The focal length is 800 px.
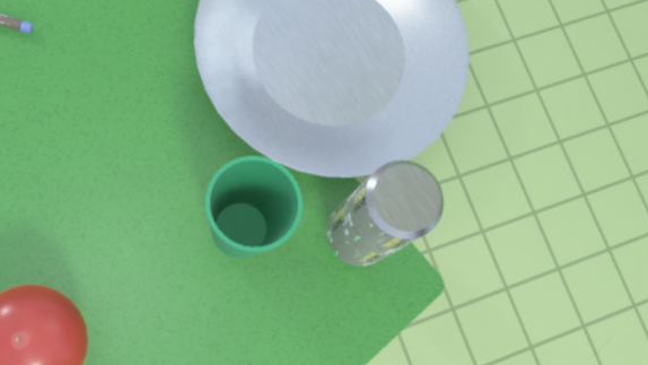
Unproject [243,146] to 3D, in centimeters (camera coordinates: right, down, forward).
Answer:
(-6.6, -3.0, 65.1)

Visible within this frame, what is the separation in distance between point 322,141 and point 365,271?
110 millimetres

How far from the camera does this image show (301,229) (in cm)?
64.4

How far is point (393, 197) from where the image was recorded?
20.61 inches

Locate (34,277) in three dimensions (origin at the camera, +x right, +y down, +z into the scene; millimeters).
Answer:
(-219, 72, 594)

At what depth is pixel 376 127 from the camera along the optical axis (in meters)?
0.670

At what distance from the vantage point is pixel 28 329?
0.516 m

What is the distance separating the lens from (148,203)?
625 mm

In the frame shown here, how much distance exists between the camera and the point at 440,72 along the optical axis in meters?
0.685

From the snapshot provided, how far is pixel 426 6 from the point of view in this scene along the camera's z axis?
2.291 ft

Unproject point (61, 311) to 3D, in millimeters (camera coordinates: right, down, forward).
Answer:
(-177, 87, 534)

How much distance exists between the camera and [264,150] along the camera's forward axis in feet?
2.060

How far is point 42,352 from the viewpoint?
1.692 feet
